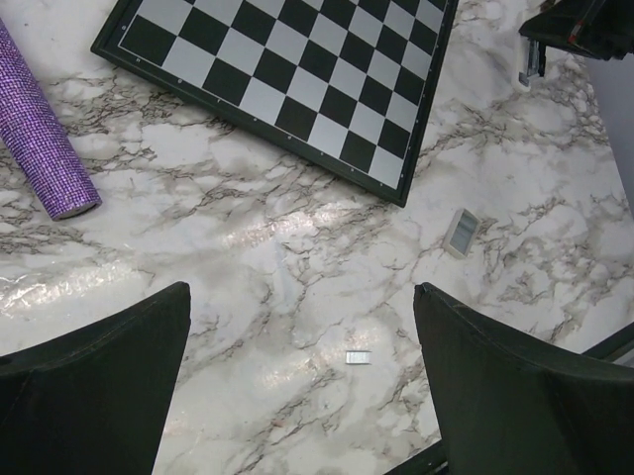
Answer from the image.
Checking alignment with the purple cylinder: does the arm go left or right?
Left
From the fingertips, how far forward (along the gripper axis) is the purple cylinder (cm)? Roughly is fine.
15 centimetres
